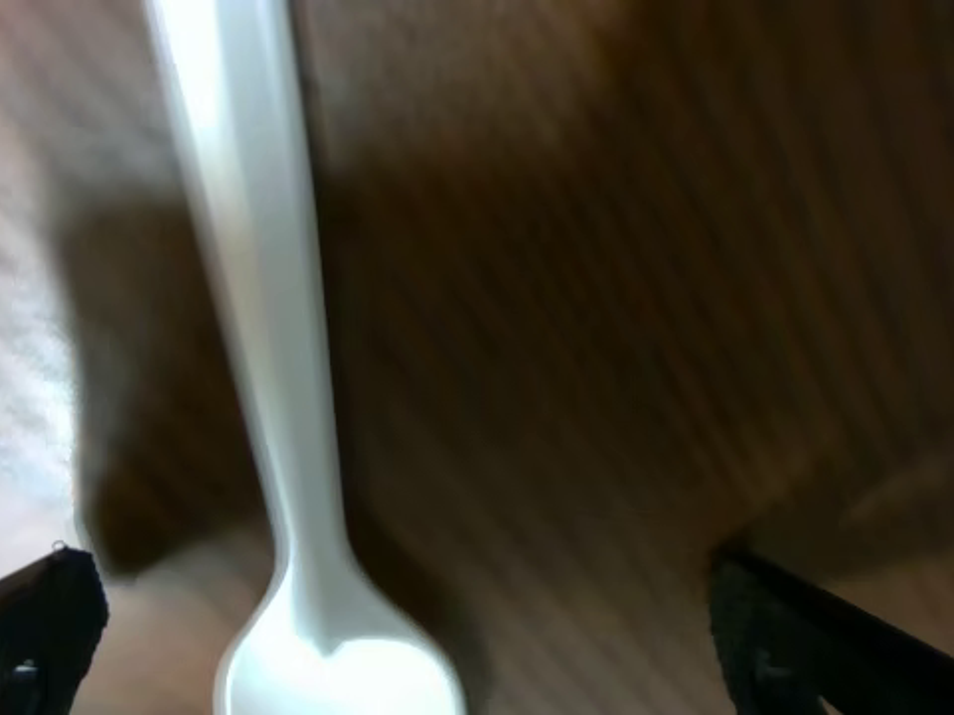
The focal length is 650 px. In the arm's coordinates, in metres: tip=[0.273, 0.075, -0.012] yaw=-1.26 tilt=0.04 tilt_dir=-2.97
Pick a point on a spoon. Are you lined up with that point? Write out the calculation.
Spoon: pixel (328, 654)
Spot straight below the gripper: (391, 586)
Gap right in the picture ≈ -0.008 m
Gap up in the picture ≈ -0.009 m
Picture right, in the arm's axes = (cos(yaw), sin(yaw)) = (cos(-1.26), sin(-1.26)) = (0.306, -0.952)
Picture up, in the arm's axes = (-sin(yaw), cos(yaw)) = (0.952, 0.306)
Move = gap right × picture right + gap up × picture up = -0.008 × (0.306, -0.952) + (-0.009) × (0.952, 0.306) = (-0.011, 0.005) m
Goal = tip + move = (0.273, 0.075) + (-0.011, 0.005) = (0.262, 0.080) m
Distance to move = √((-0.011)² + 0.005²) = 0.012 m
Lined up (within 0.02 m)? 0.012 < 0.02, so yes
